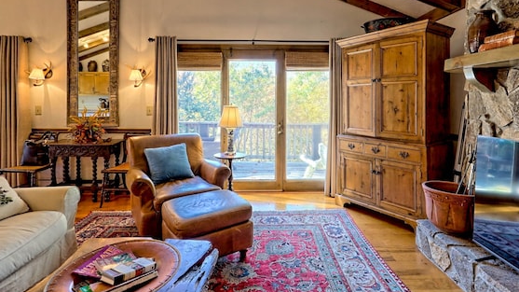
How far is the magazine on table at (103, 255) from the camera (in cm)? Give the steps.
Endpoints: (73, 272), (135, 257)
Real size ≈ 32.5 cm
Size in the image = √((135 − 73)² + (272 − 257)²) = 64 px
Focal length ≈ 290 px
Distance from the camera = focal length × real size ÷ size in the image = 290 × 32.5 ÷ 64 = 147.3 cm
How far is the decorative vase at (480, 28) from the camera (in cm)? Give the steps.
Endpoints: (493, 10), (470, 52)
Real size ≈ 36.9 cm
Size in the image = √((493 − 470)² + (52 − 10)²) = 48 px
Distance from the camera = focal length × real size ÷ size in the image = 290 × 36.9 ÷ 48 = 222.9 cm
